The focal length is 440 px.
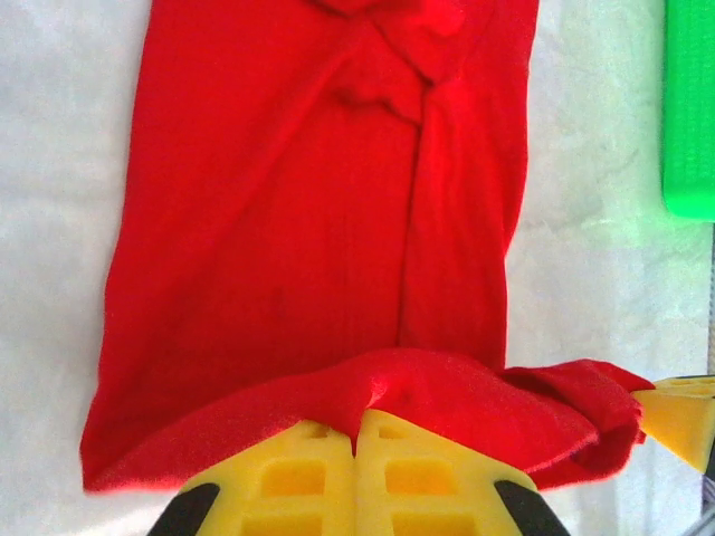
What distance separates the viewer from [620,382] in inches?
8.91

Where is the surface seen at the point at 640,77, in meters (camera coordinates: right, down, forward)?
(0.300, -0.199, 0.450)

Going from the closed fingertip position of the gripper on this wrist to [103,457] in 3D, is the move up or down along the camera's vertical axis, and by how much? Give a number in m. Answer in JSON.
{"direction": "down", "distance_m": 0.039}

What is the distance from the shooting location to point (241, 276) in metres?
0.21

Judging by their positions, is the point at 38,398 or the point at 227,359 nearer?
the point at 38,398

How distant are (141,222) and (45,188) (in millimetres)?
35

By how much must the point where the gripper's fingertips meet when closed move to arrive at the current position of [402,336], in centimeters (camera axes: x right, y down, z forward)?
(3.0, 0.4, 16.5)

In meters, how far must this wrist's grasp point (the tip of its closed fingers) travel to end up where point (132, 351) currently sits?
0.13

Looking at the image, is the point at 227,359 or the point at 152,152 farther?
the point at 227,359

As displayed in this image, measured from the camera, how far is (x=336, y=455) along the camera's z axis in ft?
0.23

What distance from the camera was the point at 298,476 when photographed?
7.2 centimetres

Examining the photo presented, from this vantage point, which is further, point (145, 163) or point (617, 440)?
point (145, 163)

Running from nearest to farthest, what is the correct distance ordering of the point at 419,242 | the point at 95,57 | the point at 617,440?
the point at 617,440, the point at 95,57, the point at 419,242

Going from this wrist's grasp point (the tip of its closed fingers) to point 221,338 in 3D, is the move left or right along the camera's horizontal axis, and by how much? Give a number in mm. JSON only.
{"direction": "left", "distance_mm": 60}

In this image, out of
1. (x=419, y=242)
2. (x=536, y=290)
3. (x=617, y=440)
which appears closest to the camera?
(x=617, y=440)

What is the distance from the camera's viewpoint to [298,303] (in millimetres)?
223

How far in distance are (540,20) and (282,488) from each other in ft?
1.29

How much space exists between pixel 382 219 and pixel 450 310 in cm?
7.4

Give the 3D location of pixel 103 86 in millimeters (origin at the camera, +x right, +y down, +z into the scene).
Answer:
(-100, -74, 174)

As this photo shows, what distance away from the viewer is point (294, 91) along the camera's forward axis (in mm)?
217

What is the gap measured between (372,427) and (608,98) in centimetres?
45.1

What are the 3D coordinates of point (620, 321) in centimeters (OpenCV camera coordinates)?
(27.2, 5.2, 43.9)

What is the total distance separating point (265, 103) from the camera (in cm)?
20.8

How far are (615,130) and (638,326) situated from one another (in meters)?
0.21

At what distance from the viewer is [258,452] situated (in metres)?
0.07

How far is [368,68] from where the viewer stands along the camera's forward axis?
242 millimetres

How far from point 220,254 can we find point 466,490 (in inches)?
6.42
